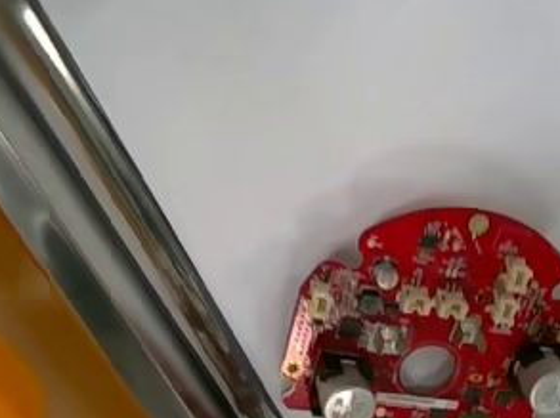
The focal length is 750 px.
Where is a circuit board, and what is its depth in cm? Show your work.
Pixel: (478, 289)
Edges: (284, 384), (552, 292)
Size in the image = √((552 − 284)² + (384 − 292)²) = 283 px
Real size ≈ 8.6 cm
Distance = focal length × real size / size in the image = 750 × 8.6 / 283 = 22.8 cm
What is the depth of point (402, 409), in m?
0.240
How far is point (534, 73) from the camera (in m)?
0.219
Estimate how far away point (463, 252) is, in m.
0.216
